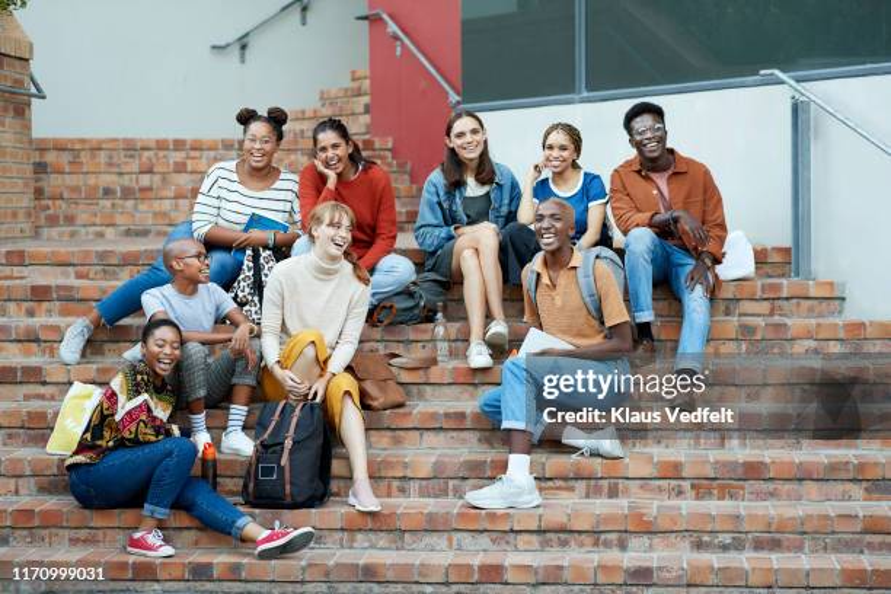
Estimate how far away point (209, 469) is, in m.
6.664
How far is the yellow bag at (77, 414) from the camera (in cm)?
660.9
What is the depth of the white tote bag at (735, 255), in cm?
752.7
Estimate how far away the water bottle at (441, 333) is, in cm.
746.1
